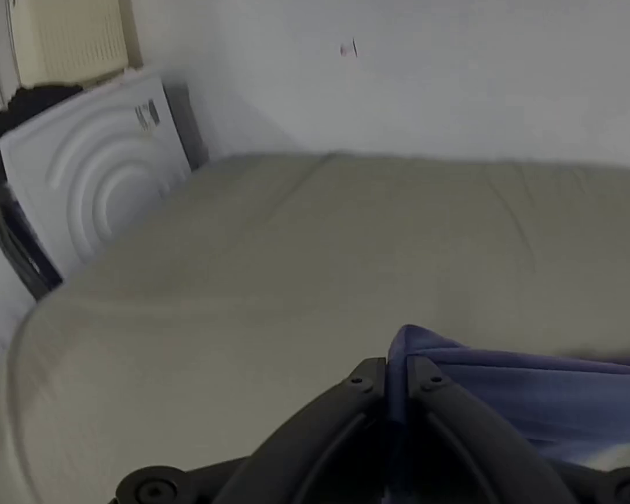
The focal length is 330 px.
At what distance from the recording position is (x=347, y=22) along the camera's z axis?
0.690 m

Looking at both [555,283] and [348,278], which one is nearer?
[555,283]

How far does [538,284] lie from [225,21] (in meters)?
1.043

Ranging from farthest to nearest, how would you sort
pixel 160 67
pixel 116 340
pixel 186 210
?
pixel 160 67 > pixel 186 210 > pixel 116 340

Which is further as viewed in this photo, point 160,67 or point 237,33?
point 160,67

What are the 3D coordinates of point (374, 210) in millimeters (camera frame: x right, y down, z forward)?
(89, -62, 490)

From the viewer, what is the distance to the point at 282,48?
81.1 cm

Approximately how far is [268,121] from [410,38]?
51.2 cm

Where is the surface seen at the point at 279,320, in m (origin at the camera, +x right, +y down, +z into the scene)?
(-0.041, 0.077, 0.369)

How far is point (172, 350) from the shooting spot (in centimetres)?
37.3

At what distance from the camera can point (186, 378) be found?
0.338 m

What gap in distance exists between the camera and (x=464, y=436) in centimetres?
6.4

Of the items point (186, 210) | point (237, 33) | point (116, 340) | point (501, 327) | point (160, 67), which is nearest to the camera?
point (501, 327)

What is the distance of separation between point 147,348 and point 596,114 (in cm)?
98.3

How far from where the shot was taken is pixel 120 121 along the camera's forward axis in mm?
831

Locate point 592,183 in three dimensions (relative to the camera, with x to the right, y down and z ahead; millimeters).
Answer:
(459, -109, 405)

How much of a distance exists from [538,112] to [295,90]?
664 mm

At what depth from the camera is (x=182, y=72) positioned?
101.0cm

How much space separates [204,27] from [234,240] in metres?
0.800

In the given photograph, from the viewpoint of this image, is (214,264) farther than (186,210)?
No

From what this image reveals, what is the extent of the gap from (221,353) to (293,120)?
2.553 ft

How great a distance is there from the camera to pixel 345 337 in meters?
0.330

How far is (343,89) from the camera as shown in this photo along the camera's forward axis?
81.0 cm
